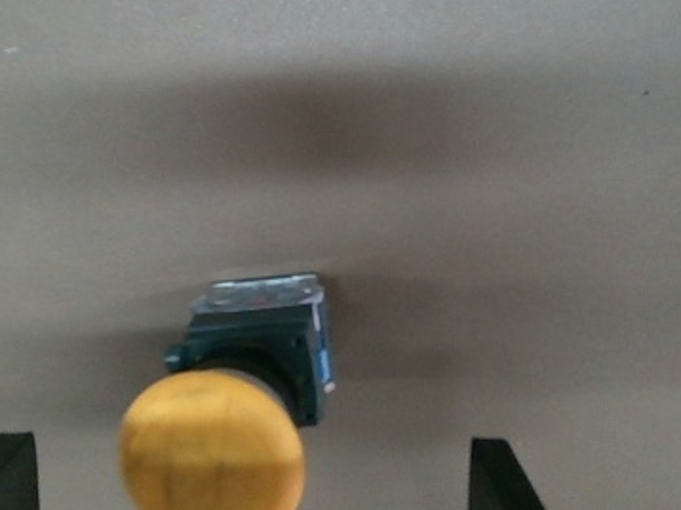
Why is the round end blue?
The round end isn't blue; it's yellow-orange.
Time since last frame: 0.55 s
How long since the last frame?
It has been 0.55 s since the last frame.
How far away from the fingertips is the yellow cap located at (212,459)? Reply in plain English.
Straight-line range from the fingertips to the yellow cap located at (212,459): 2.6 cm.
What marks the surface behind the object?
Soft, blurry shadows
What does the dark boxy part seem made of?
It looks like hard plastic or painted metal.
